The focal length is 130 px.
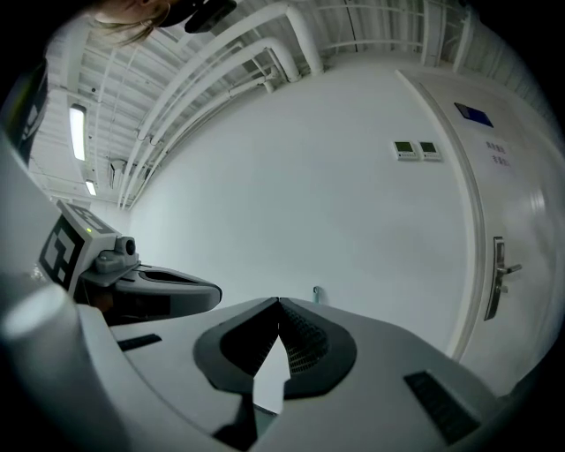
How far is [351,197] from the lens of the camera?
1.462 feet

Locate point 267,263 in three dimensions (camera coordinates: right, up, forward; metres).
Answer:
(-0.058, -0.147, 0.555)

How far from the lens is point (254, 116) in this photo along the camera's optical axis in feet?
2.39

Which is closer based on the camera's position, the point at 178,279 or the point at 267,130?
the point at 178,279

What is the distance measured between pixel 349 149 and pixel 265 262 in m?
0.59

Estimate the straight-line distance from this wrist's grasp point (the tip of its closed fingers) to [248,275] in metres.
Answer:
0.53

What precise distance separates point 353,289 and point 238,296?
0.52 metres

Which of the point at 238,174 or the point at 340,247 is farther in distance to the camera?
the point at 238,174

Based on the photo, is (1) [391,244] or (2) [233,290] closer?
(1) [391,244]

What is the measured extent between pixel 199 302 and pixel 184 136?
185.6cm

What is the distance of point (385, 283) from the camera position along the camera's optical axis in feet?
1.19

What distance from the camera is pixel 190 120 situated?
0.86m

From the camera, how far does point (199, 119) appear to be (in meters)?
0.96

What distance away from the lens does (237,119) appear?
2.646ft

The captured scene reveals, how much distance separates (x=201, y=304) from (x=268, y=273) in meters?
0.46

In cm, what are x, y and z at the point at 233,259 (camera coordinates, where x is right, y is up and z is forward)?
(-24.1, -15.1, 63.9)

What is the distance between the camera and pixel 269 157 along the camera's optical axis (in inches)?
24.47

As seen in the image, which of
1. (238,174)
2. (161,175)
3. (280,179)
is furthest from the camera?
(161,175)

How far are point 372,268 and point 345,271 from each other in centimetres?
9.1

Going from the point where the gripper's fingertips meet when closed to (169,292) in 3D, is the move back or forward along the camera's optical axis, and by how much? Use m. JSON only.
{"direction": "back", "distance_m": 0.027}

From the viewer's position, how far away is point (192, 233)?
0.84 metres

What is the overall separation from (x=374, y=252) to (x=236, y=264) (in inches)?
23.44

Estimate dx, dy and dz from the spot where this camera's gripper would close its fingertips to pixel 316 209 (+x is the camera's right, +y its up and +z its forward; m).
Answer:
(0.141, 0.127, 0.390)

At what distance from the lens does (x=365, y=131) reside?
43.6 cm

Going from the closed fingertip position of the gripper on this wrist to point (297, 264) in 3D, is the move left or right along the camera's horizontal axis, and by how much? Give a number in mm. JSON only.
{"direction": "right", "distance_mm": 70}

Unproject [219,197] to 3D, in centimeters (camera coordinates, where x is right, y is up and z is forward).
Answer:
(-37.3, 19.0, 74.4)

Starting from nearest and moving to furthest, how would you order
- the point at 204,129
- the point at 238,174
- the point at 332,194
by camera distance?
1. the point at 332,194
2. the point at 238,174
3. the point at 204,129
